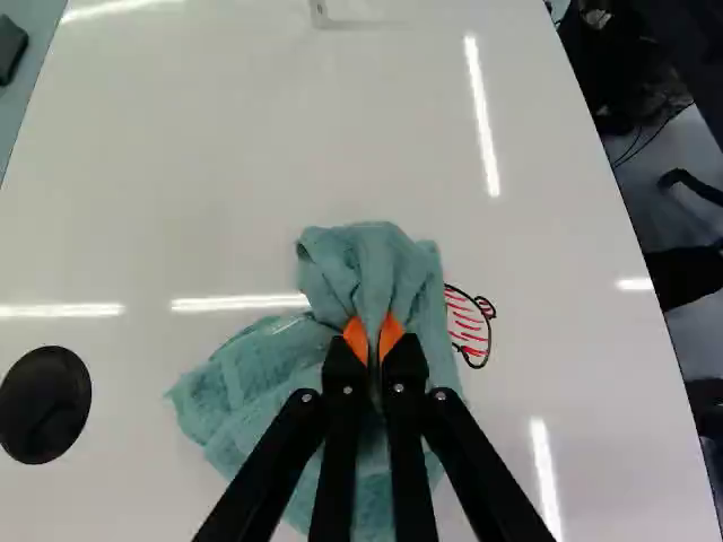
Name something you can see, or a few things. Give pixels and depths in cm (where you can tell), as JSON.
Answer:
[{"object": "green towel", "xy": [364, 270], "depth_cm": 19.3}, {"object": "marker drawing", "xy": [469, 325], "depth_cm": 21.1}, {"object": "round black cable grommet", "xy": [45, 404]}]

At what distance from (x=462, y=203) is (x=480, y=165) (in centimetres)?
4.5

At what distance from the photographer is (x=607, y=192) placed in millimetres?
242

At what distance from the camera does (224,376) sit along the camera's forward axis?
19.0cm

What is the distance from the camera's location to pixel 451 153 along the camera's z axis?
25.2 cm

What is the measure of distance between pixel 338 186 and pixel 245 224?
0.287ft

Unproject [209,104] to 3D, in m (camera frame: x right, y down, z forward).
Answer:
(-0.164, -0.180, 0.268)

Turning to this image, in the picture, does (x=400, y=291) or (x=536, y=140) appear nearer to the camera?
(x=400, y=291)

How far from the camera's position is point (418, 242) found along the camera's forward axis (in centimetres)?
22.4

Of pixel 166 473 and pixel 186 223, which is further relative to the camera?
pixel 186 223

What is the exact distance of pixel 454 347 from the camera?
20.7cm

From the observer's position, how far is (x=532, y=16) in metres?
0.298

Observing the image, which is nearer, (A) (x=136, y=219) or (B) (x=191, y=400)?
(B) (x=191, y=400)

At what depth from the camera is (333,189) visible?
0.795ft

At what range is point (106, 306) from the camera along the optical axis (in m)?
0.216

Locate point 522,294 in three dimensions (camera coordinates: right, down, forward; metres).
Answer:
(0.122, 0.010, 0.217)

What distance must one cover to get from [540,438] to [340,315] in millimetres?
168

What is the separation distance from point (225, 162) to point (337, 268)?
16.0 cm
